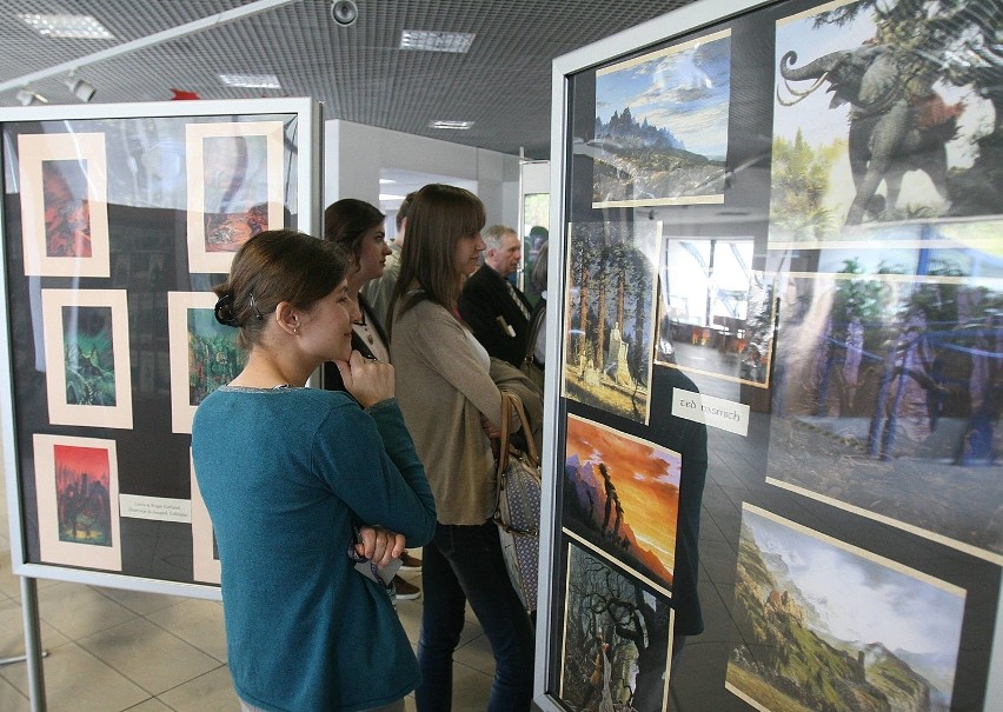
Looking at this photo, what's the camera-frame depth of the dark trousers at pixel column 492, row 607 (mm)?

Roughly 2369mm.

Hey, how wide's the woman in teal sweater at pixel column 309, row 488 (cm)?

Roughly 37.2cm.

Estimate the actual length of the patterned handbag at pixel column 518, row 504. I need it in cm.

Roughly 48.8cm.

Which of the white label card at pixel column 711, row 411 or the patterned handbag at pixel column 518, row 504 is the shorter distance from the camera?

The white label card.

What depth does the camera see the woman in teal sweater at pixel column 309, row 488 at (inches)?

Roughly 66.1in.

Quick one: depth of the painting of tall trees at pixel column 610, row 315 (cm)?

Roughly 187.8cm.

